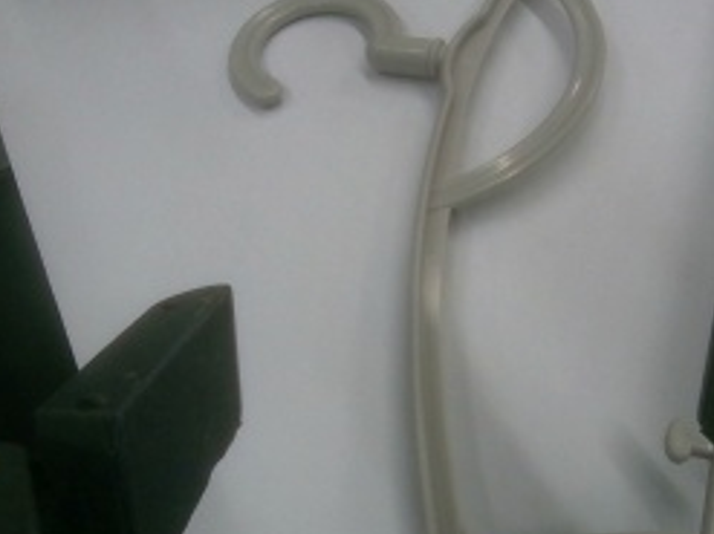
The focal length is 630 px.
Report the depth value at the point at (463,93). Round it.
Looks like 22 centimetres.
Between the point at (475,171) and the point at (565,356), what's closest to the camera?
The point at (565,356) is closer to the camera.
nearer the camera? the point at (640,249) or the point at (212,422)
The point at (212,422) is the nearer one.
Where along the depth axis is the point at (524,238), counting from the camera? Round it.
The camera is 19 centimetres from the point at (524,238).
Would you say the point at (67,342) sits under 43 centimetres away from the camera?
yes
